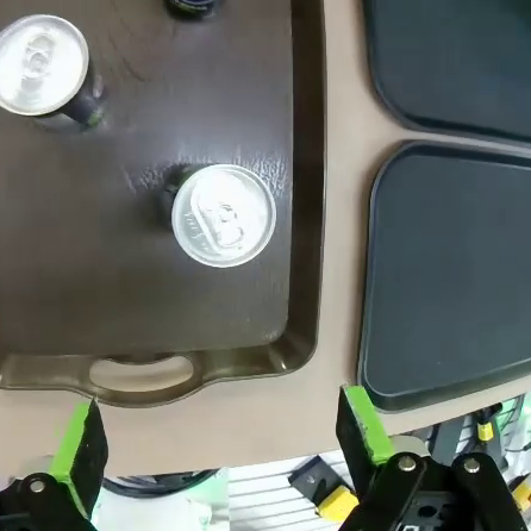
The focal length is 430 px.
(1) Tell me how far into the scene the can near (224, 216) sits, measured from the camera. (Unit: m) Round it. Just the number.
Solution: 0.21
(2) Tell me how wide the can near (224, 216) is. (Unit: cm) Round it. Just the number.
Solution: 5
